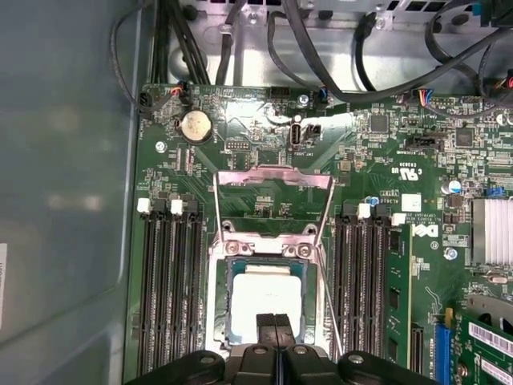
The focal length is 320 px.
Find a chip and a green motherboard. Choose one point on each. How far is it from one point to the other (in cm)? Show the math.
Chip: at (378, 120), depth ≈ 21.4 cm
Green motherboard: at (275, 192), depth ≈ 21.1 cm
Gap in the image plane ≈ 8.5 cm
Depth gap = 21.4 - 21.1 = 0.3 cm
Distance = √(gap in the image plane² + depth gap²) = √(8.5² + 0.3²) = 8.5 cm
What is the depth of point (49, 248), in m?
0.131
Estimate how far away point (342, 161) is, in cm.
21.0
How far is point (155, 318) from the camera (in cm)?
20.3
